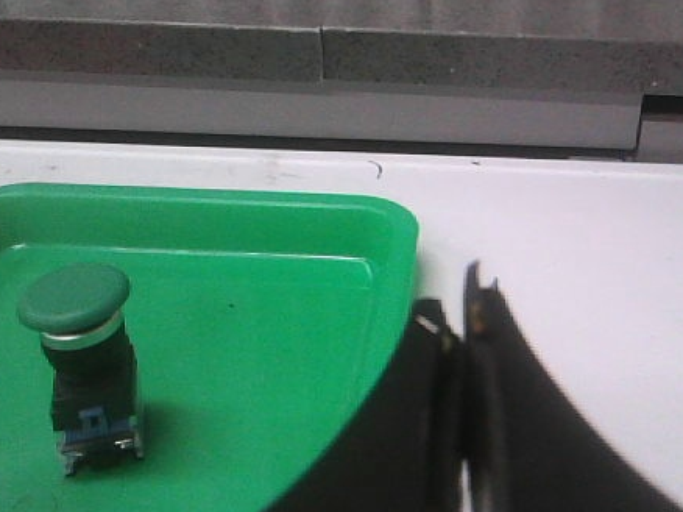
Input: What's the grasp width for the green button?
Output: 37 mm
